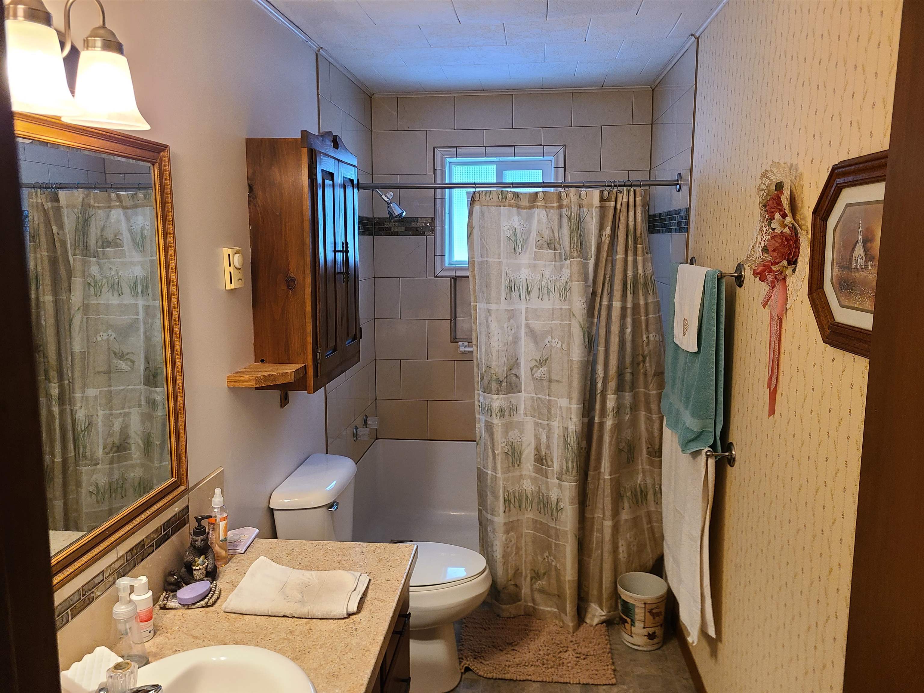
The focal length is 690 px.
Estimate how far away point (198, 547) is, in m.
1.711
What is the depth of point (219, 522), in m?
1.814
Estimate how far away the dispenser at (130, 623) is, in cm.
140.8
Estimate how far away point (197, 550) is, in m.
1.711
